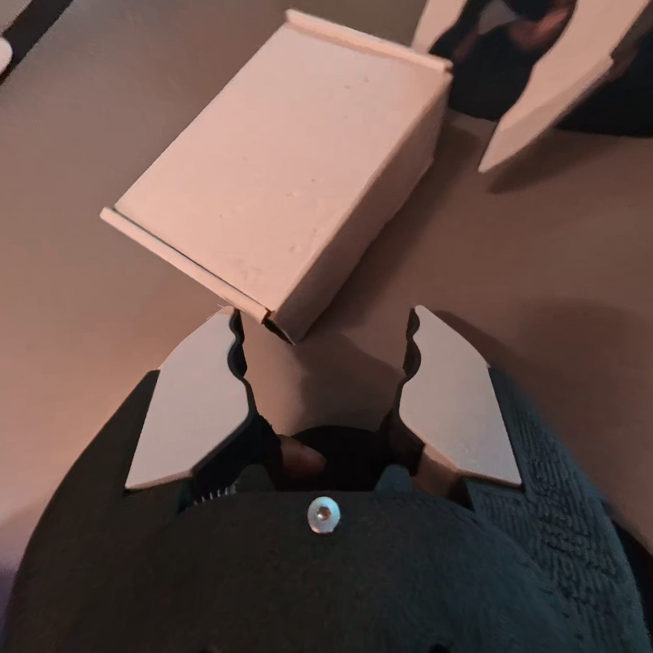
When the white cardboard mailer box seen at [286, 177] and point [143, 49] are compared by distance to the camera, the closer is the white cardboard mailer box seen at [286, 177].
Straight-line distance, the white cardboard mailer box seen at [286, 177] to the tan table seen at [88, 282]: 6.3 inches.
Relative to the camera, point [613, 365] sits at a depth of 5.6 inches.
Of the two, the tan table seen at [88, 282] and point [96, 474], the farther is the tan table seen at [88, 282].
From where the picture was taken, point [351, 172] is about 4.9 inches away.
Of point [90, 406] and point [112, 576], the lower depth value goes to point [112, 576].
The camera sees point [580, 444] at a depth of 5.3 inches.
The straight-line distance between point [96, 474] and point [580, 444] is 7.6 inches.
